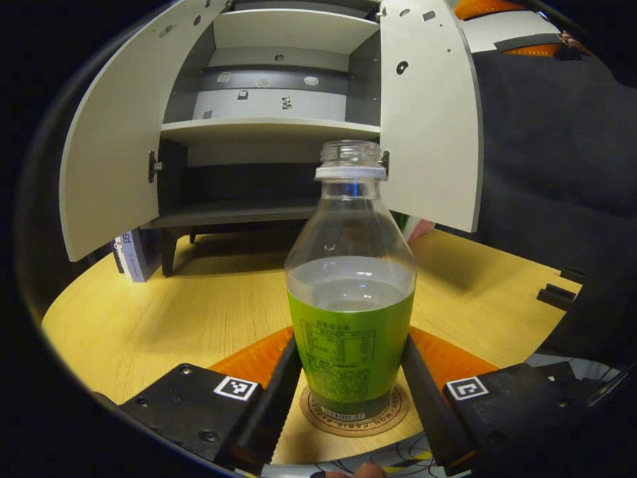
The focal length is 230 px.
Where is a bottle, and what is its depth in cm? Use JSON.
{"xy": [351, 265], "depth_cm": 9.1}
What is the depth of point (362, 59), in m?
0.52
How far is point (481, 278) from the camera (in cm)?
40.4
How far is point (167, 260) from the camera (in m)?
0.33
